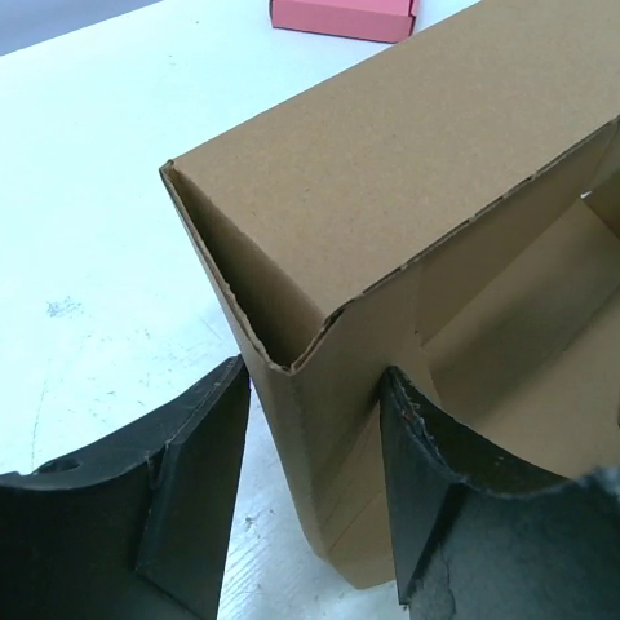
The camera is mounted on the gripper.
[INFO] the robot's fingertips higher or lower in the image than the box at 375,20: lower
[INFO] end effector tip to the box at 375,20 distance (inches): 15.8
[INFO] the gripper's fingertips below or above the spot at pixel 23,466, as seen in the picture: above
